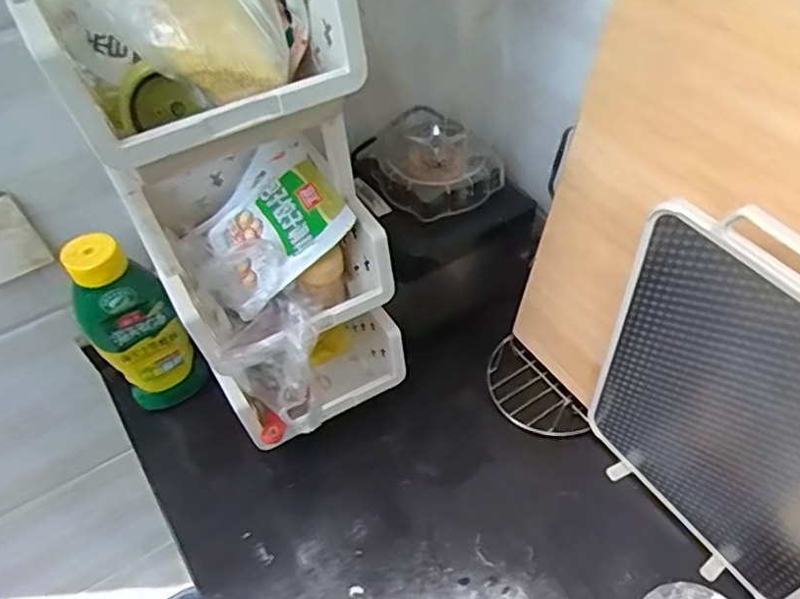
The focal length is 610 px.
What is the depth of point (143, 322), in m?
0.670
